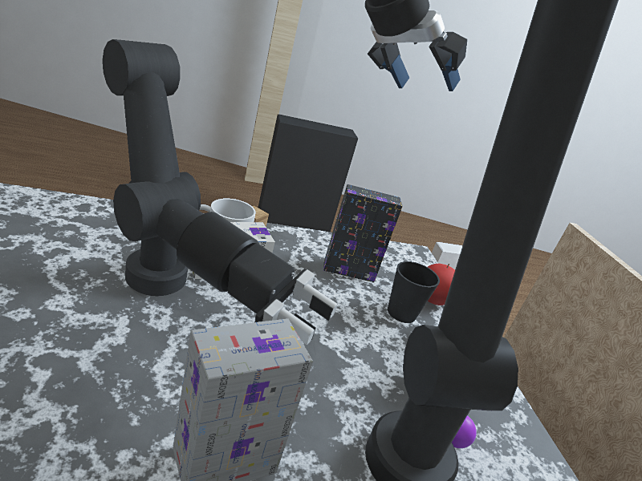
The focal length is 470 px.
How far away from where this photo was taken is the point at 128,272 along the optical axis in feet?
2.31

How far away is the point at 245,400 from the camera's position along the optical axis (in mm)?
423

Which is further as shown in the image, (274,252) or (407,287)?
(274,252)

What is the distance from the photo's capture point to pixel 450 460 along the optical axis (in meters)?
0.55

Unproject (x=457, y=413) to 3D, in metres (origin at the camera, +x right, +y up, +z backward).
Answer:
(0.138, -0.176, -0.481)

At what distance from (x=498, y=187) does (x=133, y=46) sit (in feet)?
1.60

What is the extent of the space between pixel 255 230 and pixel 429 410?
1.445 feet

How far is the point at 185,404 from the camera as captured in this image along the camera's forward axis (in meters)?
0.45

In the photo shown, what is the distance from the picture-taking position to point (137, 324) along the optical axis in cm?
65.5

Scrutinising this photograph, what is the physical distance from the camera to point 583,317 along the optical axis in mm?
1064

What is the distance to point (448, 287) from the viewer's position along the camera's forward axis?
84.8 cm

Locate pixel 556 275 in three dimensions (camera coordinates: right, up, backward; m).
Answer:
(0.577, -0.086, -1.159)

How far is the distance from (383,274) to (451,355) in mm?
489

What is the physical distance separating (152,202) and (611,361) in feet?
3.12

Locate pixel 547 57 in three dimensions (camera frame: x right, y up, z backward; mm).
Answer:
(187, 151, -391)

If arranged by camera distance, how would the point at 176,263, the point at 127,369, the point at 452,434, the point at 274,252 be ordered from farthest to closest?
the point at 274,252 → the point at 176,263 → the point at 127,369 → the point at 452,434

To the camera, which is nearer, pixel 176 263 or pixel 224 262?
pixel 224 262

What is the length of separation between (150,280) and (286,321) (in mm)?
311

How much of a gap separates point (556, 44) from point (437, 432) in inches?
15.13

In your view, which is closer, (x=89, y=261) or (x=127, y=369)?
(x=127, y=369)

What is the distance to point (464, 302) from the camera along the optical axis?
17.76 inches

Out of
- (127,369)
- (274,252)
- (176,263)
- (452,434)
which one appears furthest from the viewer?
(274,252)

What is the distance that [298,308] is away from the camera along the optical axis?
0.78 meters
